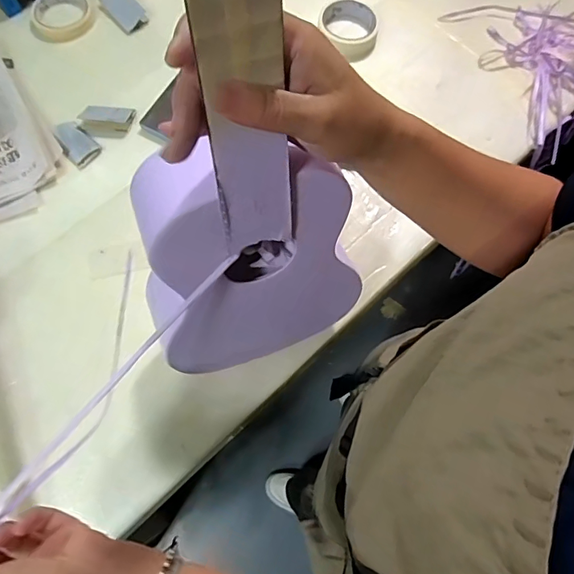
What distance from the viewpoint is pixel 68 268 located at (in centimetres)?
54.4

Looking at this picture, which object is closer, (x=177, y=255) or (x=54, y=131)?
(x=177, y=255)

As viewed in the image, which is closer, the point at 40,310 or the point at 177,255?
the point at 177,255

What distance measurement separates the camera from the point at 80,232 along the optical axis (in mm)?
557

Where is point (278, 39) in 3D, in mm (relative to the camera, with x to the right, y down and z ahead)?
(-4, -111, 198)

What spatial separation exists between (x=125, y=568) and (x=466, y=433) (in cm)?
20.6

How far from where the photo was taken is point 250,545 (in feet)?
3.597

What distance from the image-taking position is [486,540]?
15.3cm

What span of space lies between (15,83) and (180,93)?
1.858 feet

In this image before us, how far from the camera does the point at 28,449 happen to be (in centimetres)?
45.2

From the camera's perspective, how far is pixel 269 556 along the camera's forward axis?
1.089 m

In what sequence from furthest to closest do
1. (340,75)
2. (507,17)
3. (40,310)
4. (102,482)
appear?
1. (507,17)
2. (40,310)
3. (102,482)
4. (340,75)

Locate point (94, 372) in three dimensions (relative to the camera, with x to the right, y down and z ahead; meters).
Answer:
(-0.217, 0.096, 0.497)

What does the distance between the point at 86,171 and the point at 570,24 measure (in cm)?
74.1

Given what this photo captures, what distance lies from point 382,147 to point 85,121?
1.627ft

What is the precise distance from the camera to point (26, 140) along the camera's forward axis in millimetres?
587

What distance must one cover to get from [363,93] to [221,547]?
3.739 ft

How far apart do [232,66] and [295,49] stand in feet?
0.114

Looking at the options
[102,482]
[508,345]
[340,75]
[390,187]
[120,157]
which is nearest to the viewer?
[508,345]

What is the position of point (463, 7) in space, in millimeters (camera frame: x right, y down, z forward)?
(271, -428, 673)

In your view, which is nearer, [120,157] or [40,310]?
[40,310]

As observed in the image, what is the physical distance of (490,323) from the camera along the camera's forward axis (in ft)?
0.688

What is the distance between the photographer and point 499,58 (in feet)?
2.141
